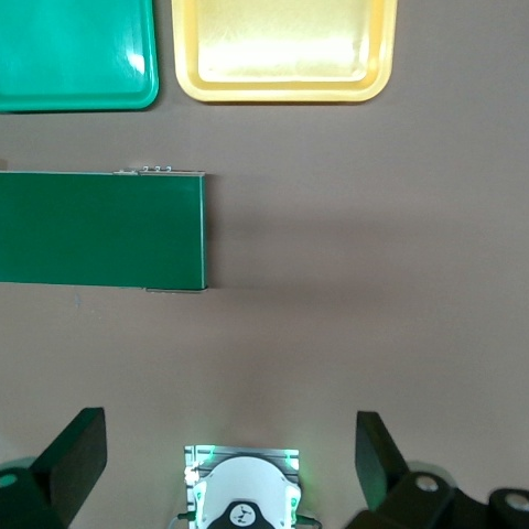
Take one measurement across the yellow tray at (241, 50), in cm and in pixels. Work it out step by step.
Physical span ~ 26.4 cm
Opposite edges: (175, 50), (391, 50)
Span in the image = 391 - 175 = 216 px
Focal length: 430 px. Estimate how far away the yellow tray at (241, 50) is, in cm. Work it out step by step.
Depth = focal length * physical span / span in the image = 430 * 26.4 / 216 = 52.6 cm
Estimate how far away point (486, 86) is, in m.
0.534
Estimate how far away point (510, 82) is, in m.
0.531
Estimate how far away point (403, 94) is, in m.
0.542
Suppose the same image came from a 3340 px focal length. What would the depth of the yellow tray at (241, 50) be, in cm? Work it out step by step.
Depth = focal length * physical span / span in the image = 3340 * 26.4 / 216 = 408.2 cm
